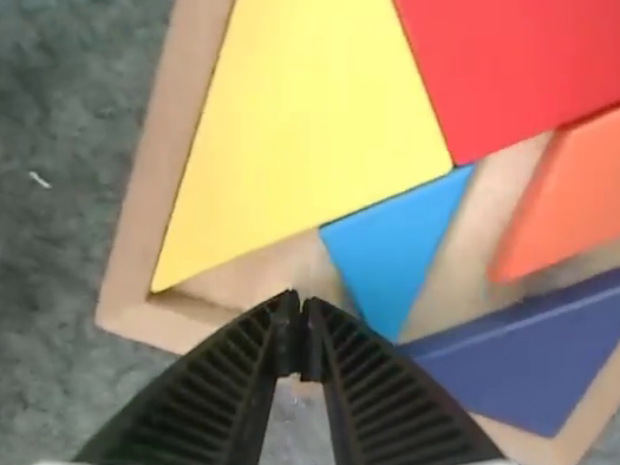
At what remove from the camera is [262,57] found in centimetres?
10.7

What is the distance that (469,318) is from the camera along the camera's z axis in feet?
0.435

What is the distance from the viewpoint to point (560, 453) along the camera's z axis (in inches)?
5.50

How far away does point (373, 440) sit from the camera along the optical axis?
3.33 inches

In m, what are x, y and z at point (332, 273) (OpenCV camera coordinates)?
(0.005, 0.010, 0.131)

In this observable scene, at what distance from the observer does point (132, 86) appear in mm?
117

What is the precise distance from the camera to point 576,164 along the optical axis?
0.363ft

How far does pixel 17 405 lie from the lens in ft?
0.494

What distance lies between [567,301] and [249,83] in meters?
0.088

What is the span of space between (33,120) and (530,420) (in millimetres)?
139

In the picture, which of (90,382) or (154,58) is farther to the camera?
(90,382)

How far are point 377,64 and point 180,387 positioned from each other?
0.071 meters

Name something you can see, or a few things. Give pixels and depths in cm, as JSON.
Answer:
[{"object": "yellow triangle", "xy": [294, 119], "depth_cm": 11.1}]

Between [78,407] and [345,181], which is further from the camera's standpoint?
[78,407]

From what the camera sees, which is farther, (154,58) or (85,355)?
(85,355)

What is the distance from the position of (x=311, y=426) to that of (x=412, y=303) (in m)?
0.047

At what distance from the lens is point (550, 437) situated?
0.138m

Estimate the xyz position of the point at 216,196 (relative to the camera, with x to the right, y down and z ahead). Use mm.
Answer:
(-20, -8, 118)
